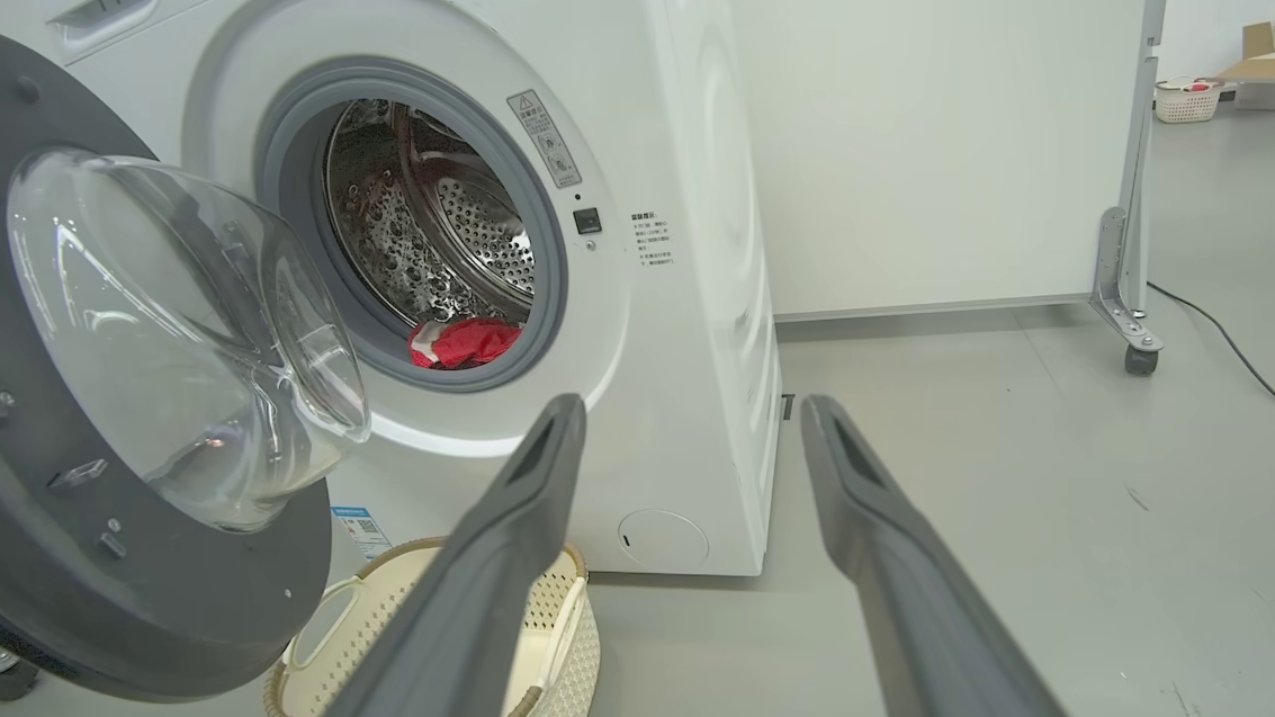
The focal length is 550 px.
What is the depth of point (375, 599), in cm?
58.9
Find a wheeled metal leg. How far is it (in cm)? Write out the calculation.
Pixel: (1139, 359)
Endpoints: (1100, 230), (1141, 374)
Apparent size = sqrt((1141 - 1100)^2 + (374 - 230)^2) = 150 px
Actual size: about 23.8 cm
Depth = focal length * actual size / apparent size = 550 * 23.8 / 150 = 87.3 cm
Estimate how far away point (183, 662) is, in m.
0.261
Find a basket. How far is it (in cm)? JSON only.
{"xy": [369, 590], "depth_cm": 58.4}
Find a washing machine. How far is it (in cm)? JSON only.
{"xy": [474, 115], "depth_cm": 42.1}
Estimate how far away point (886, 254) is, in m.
0.979
